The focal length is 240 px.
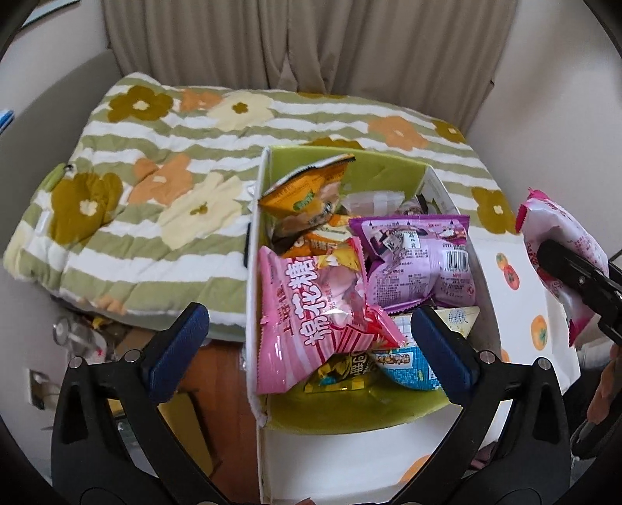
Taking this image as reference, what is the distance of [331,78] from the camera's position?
1.018 meters

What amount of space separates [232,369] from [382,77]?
60.71 inches

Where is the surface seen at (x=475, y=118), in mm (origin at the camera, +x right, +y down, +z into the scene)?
(1032, -759, 1091)

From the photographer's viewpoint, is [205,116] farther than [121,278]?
Yes

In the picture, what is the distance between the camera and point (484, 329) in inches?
8.12

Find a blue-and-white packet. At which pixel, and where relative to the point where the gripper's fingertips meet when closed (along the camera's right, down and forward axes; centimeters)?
(404, 365), offset (8.2, 7.5, 4.6)

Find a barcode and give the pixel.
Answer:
(456, 260)

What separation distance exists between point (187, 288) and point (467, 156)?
1258 mm

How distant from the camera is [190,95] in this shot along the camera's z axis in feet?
2.801

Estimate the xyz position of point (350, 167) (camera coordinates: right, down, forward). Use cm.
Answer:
(5.6, -10.2, 32.1)

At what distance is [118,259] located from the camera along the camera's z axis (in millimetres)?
464

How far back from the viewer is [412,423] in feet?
0.743

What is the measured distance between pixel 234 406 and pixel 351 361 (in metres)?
0.761

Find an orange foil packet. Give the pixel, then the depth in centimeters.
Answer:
[311, 190], 24.3 centimeters

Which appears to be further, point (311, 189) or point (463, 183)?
point (463, 183)

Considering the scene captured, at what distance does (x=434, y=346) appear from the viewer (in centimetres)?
8.4

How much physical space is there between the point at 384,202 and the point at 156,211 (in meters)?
0.586

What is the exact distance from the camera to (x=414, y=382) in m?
0.172

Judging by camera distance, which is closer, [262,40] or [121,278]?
[121,278]

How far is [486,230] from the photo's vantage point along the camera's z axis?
2.239 feet
